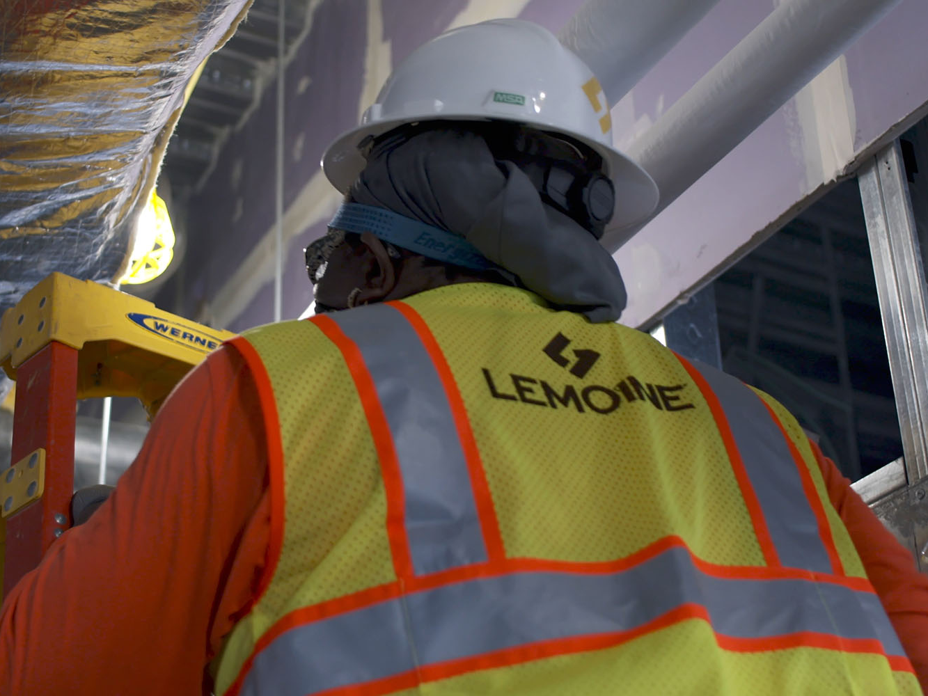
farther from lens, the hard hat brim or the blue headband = hard hat brim
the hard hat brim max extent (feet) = 1
